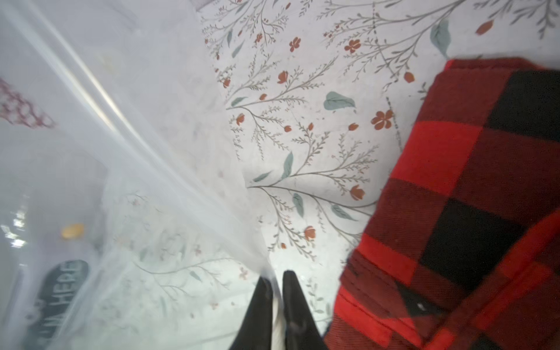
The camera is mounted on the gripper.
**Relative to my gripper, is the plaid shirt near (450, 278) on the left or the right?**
right

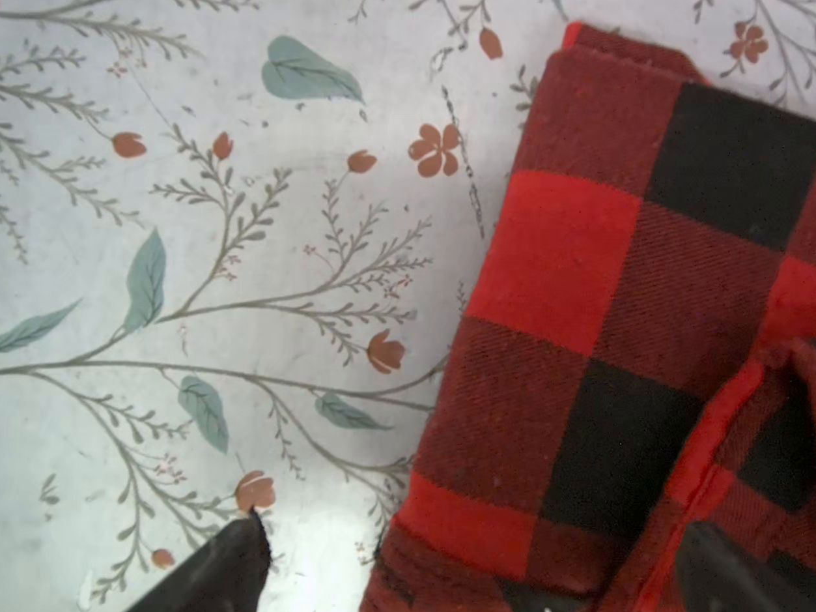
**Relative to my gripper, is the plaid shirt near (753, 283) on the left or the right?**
right

